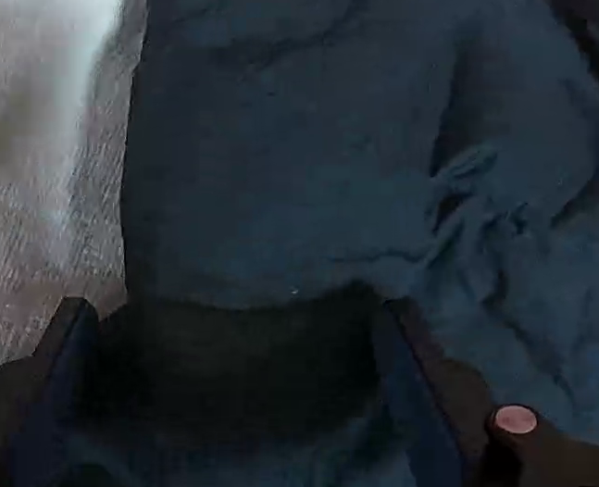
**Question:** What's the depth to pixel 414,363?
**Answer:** 10 centimeters, roughly.

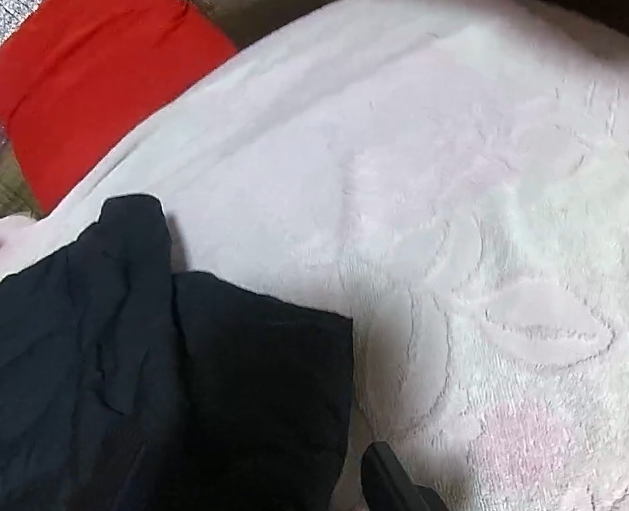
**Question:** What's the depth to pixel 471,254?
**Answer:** 18 centimeters, roughly.

